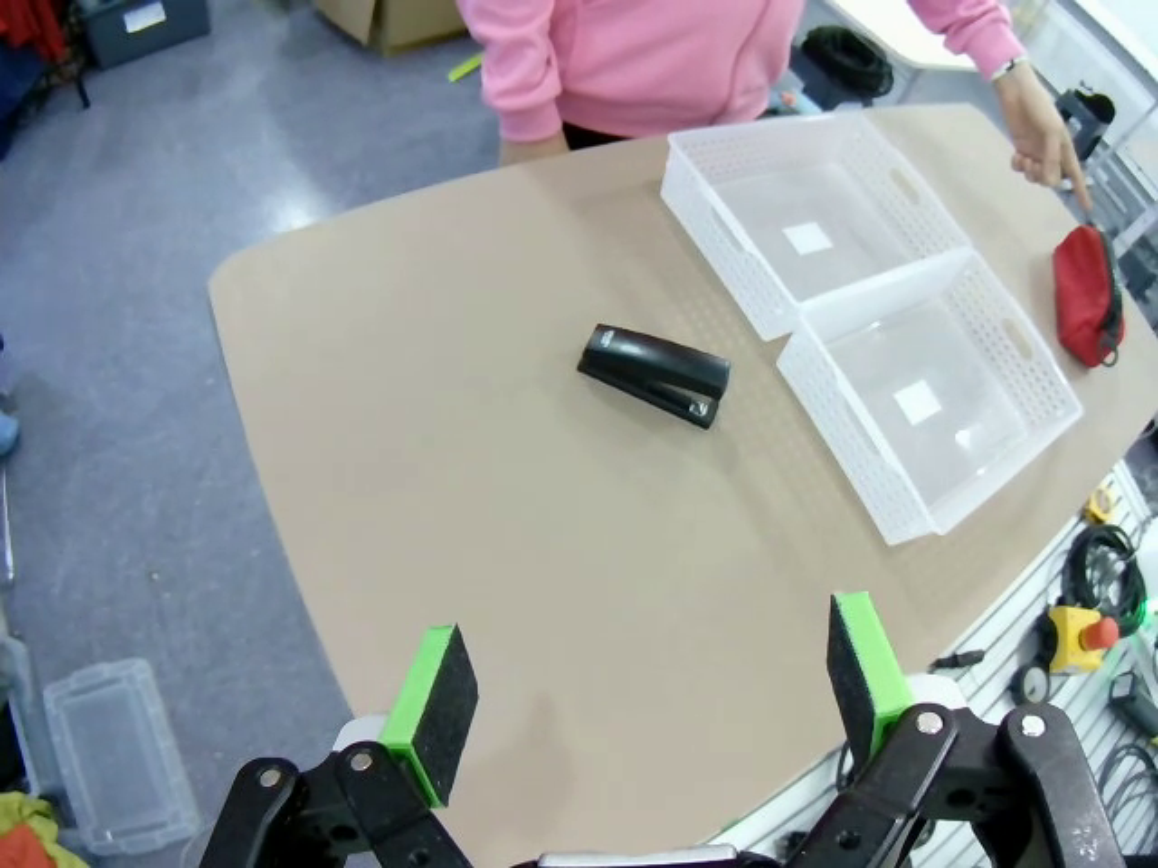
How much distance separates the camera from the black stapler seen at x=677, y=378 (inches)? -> Roughly 20 in.
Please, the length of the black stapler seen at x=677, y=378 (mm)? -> Somewhere around 110 mm.
